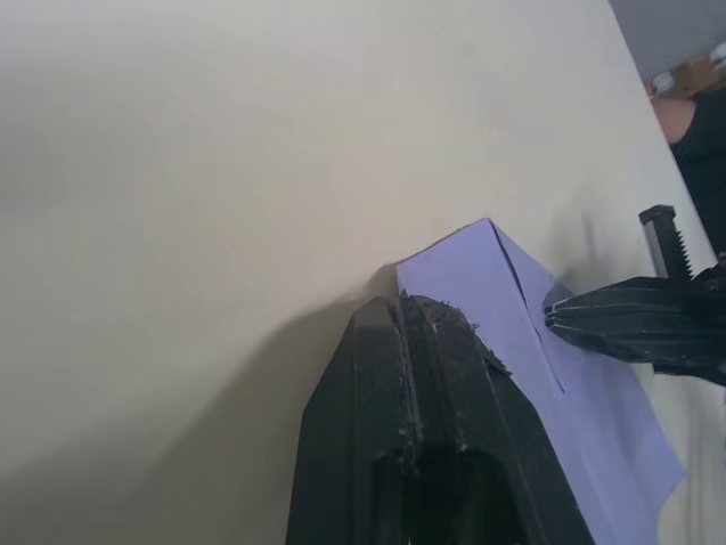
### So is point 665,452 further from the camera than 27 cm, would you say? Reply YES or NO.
NO.

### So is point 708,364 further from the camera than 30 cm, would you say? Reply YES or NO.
NO.

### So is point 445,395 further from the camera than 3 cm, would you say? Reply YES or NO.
YES.

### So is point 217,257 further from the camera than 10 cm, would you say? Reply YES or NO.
NO.

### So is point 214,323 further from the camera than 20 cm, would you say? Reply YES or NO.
NO.

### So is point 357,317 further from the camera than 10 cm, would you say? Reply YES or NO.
NO.

